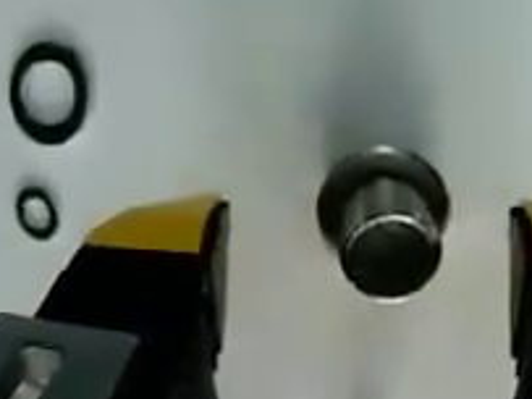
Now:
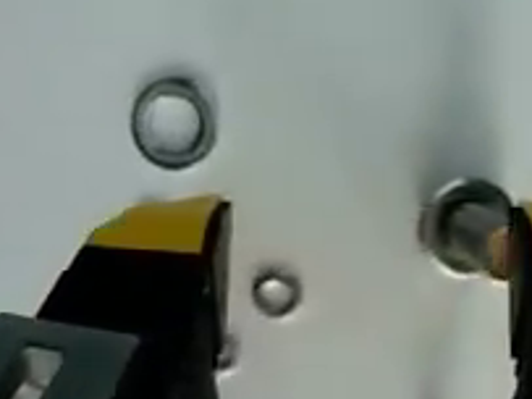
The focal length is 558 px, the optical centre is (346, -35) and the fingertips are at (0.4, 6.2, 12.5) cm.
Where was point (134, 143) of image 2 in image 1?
[14, 114]
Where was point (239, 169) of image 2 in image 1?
[120, 144]
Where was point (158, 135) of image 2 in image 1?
[36, 106]
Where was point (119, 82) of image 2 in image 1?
[3, 52]
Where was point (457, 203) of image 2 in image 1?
[366, 178]
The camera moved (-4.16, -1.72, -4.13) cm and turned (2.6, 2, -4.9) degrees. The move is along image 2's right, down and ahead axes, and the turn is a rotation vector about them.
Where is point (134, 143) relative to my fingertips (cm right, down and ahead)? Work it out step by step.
Match in image 1: (14, 114)
Lens distortion: too large to triangulate
Estimated depth ~ 19.8 cm
Right of the camera ~ -8.2 cm
Down from the camera ~ 6.9 cm
Offset = (right, down, depth) - fingertips = (-8.2, 6.9, 19.8) - (0.4, 6.2, 12.5) = (-8.6, 0.7, 7.3) cm
Is that point where the fingertips would close? no
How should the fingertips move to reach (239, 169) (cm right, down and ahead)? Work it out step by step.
Match in image 1: (120, 144)
Lens distortion: too large to triangulate
Estimated depth ~ 19.6 cm
Right of the camera ~ -4.0 cm
Down from the camera ~ 7.6 cm
Offset = (right, down, depth) - fingertips = (-4.0, 7.6, 19.6) - (0.4, 6.2, 12.5) = (-4.4, 1.4, 7.1) cm
Is that point where the fingertips would close? no
